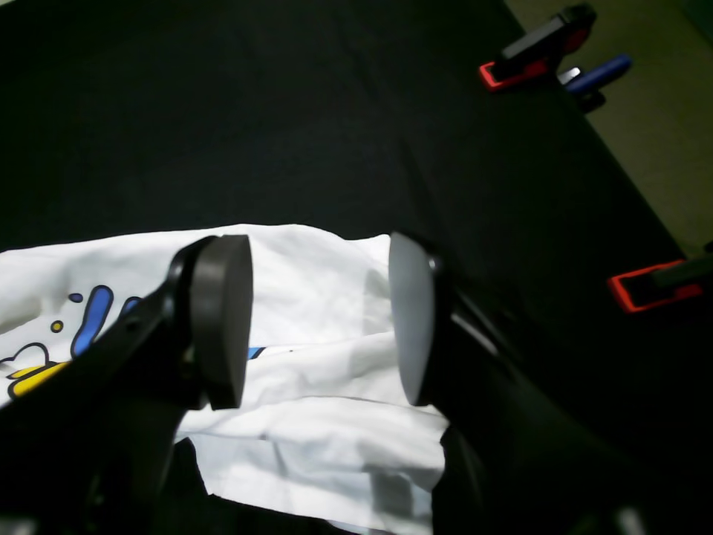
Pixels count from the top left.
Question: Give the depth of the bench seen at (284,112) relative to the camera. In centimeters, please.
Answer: about 40.5 cm

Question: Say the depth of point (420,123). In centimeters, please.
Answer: about 40.1 cm

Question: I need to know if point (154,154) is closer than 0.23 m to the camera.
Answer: no

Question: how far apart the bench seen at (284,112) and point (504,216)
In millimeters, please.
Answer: about 232 mm

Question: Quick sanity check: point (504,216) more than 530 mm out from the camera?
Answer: no

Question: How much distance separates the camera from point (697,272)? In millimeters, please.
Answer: about 291 mm

